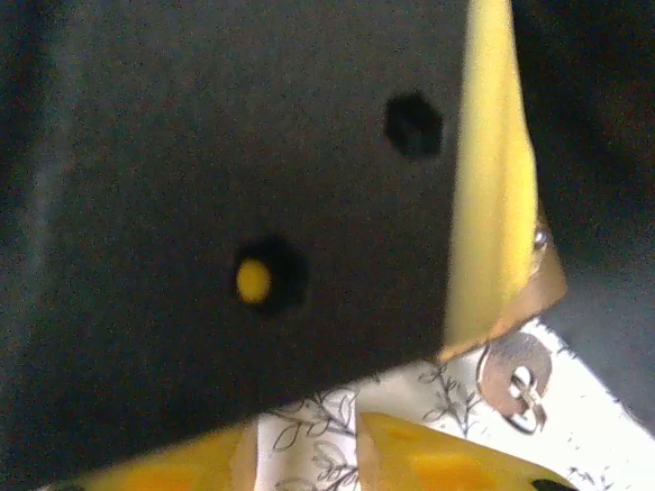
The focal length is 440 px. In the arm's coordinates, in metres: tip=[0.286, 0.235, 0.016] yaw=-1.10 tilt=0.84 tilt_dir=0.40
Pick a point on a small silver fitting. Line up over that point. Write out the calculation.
Small silver fitting: at (515, 376)
Where the gripper would land: (304, 436)
Offset right in the image ≈ 0.052 m
Offset up in the image ≈ 0.013 m
Image right, in the arm's axes = (cos(yaw), sin(yaw)) = (cos(-1.10), sin(-1.10)) = (0.454, -0.891)
Image up, in the arm's axes = (-sin(yaw), cos(yaw)) = (0.891, 0.454)
Move = offset right × image right + offset up × image up = 0.052 × (0.454, -0.891) + 0.013 × (0.891, 0.454) = (0.035, -0.040) m
Target = tip + move = (0.286, 0.235) + (0.035, -0.040) = (0.321, 0.195) m
Distance to move = √(0.035² + (-0.040)²) = 0.053 m
Lined up already (within 0.02 m)? 0.053 ≥ 0.02, so no
